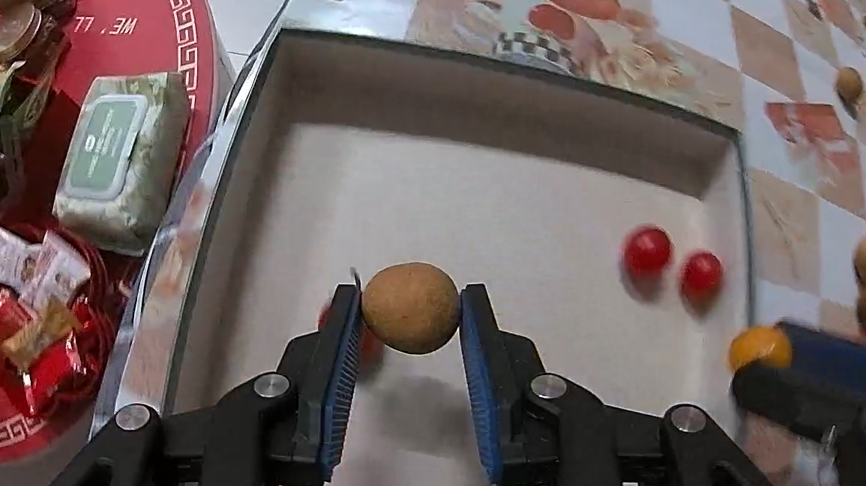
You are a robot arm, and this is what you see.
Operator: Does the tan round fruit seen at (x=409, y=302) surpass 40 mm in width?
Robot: No
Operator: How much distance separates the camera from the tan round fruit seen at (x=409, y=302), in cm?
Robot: 11 cm
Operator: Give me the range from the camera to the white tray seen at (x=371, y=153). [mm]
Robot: 192 mm
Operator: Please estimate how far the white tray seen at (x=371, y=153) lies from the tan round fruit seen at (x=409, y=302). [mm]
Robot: 92 mm
